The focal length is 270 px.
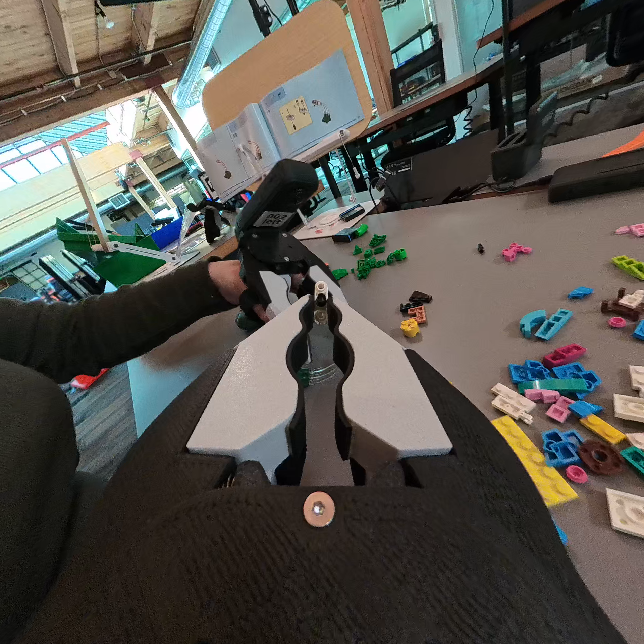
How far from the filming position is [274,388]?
0.081 m

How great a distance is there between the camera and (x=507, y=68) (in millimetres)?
1186

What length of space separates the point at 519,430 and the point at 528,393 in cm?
2.6

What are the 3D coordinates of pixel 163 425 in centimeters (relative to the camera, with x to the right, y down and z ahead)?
(-4.1, 2.7, 7.0)

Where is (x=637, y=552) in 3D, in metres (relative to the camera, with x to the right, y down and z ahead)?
(0.132, 0.096, 0.113)

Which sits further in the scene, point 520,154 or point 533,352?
point 520,154

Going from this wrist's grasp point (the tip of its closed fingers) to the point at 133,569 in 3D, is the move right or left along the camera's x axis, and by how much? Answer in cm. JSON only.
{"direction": "left", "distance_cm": 3.0}

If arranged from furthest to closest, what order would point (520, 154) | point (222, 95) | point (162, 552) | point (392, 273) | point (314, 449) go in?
1. point (222, 95)
2. point (520, 154)
3. point (392, 273)
4. point (314, 449)
5. point (162, 552)

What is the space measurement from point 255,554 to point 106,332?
410 millimetres

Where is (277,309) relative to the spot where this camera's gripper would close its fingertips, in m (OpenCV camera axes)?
(-0.041, 0.002, 0.095)

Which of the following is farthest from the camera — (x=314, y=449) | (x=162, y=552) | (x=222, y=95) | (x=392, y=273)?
(x=222, y=95)

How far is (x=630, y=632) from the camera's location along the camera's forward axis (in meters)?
0.100

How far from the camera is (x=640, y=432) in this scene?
13.7 cm

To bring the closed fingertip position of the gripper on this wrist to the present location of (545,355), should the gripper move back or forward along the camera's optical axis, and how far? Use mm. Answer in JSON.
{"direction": "forward", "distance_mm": 31}

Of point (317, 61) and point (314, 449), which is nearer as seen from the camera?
point (314, 449)

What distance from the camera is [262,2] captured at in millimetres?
3899

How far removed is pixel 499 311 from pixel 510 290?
30 mm

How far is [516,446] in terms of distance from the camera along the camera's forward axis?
15.6cm

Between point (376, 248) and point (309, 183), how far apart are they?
0.727 ft

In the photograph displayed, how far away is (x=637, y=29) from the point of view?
1.373 metres

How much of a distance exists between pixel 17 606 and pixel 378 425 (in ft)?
0.781

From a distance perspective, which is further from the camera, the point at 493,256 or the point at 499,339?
the point at 493,256

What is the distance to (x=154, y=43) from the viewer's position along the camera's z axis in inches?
190.30

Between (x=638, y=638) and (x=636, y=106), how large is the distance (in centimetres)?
337.0

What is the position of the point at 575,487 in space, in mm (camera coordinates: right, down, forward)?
(127, 83, 136)

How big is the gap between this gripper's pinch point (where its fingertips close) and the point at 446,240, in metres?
0.300

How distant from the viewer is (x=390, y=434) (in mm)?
68
